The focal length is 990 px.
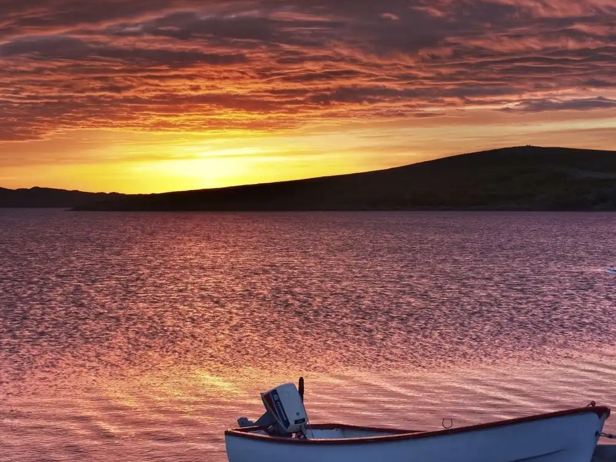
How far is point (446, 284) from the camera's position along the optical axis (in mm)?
61090

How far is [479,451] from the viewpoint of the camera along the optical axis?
1353 cm

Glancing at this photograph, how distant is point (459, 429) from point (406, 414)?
8886mm

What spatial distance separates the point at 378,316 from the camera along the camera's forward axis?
43.3 metres

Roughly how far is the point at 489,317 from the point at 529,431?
29.3m

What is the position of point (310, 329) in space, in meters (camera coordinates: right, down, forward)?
(0.09, 3.95, 39.60)

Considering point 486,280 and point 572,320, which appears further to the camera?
point 486,280

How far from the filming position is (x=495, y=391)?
25.1 m

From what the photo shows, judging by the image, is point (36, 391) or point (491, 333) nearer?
point (36, 391)

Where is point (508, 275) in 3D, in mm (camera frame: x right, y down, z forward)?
(13887, 3108, 67978)

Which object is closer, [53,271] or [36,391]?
[36,391]

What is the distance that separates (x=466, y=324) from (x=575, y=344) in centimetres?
683

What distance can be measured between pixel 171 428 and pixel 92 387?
6.31 metres

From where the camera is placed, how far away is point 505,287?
58129mm

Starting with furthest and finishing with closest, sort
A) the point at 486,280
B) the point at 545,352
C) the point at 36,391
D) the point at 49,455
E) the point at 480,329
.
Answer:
the point at 486,280
the point at 480,329
the point at 545,352
the point at 36,391
the point at 49,455

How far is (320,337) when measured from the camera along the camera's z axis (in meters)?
36.8

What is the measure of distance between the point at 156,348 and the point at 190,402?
1030cm

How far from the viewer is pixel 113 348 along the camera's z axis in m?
34.7

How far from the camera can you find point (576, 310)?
4495 centimetres

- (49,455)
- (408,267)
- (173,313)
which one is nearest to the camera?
(49,455)

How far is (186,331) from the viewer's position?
3968cm

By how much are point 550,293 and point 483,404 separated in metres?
31.5

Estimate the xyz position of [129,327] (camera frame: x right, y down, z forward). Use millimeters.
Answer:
(-7361, 4003, 41085)
